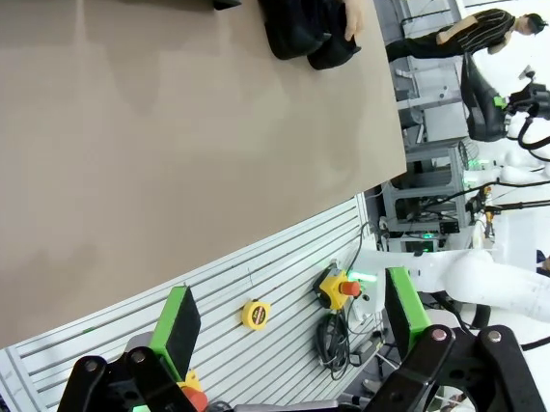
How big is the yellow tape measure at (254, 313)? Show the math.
True span ≈ 5.8 cm
Endpoints: (252, 329), (257, 301)
Span in pixels = sqrt((257 - 252)^2 + (329 - 301)^2) = 28 px
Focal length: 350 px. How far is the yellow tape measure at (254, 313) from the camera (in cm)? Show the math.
Depth = focal length * true span / span in pixels = 350 * 5.8 / 28 = 72.5 cm
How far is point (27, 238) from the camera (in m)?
0.286
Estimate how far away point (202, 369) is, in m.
0.593
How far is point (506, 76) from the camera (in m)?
3.187
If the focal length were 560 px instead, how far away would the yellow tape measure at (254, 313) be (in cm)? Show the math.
Depth = focal length * true span / span in pixels = 560 * 5.8 / 28 = 116.0 cm
